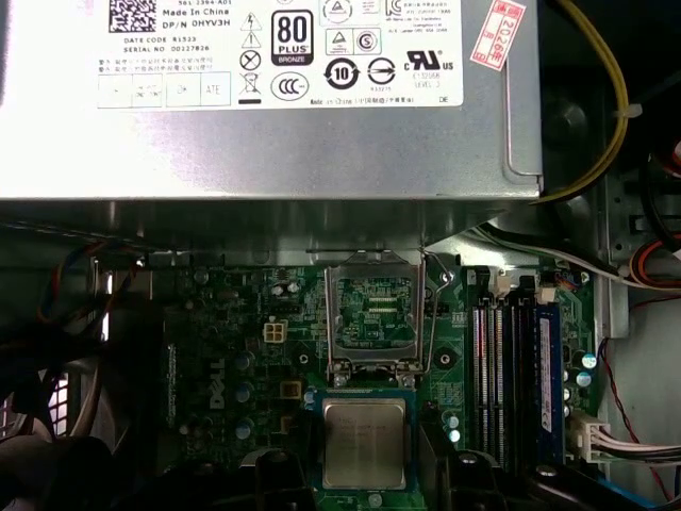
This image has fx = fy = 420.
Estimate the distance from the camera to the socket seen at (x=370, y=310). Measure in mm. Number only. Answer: 225
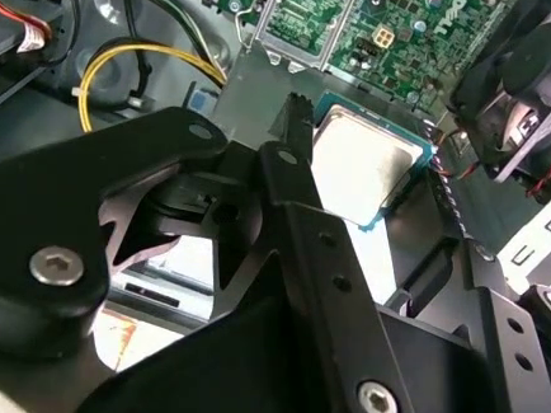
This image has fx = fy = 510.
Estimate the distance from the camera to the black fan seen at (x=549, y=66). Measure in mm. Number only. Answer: 207
